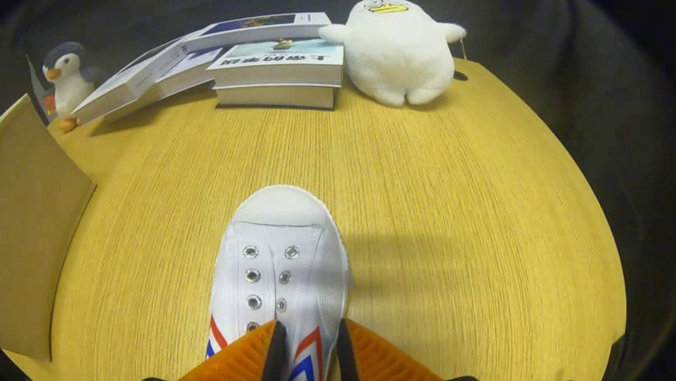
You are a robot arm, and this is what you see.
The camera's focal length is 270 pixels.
[request] depth of the spot at pixel (300,276)
[reply] 14.1 cm
[request] How far from the spot at pixel (430,311) is the spot at pixel (147,114)?
[reply] 48.1 cm
[request] From the camera's point of view, how much farther is the spot at pixel (368,180) than the spot at pixel (430,311)?
[reply] 7.6 cm
[request] What's the distance to the round white plush duck at pixel (396,49) from the camera position?
[reply] 27.8 cm
